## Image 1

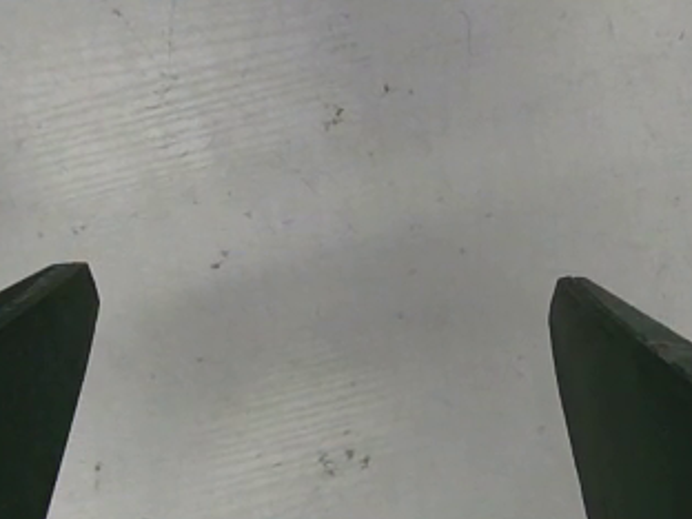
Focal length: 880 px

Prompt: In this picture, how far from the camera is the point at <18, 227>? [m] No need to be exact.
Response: 0.36

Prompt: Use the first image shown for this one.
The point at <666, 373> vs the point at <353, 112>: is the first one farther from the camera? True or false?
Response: False.

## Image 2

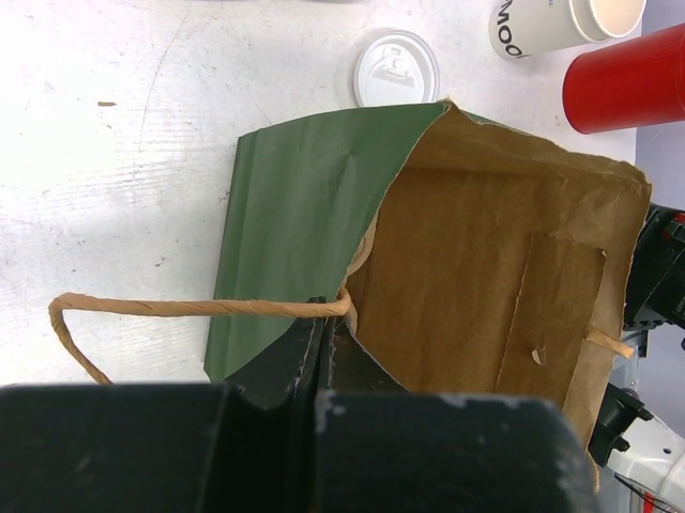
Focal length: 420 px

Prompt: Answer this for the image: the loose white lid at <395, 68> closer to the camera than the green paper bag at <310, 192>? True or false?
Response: False.

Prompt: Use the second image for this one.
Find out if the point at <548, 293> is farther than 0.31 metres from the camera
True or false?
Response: False.

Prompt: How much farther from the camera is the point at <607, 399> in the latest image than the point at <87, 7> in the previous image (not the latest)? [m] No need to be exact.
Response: 0.11

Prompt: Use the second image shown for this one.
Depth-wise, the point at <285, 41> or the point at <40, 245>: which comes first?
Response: point at <40, 245>

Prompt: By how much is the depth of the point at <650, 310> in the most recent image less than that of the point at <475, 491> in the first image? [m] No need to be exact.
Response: 0.07

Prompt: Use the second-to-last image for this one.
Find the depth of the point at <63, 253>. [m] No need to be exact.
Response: 0.37

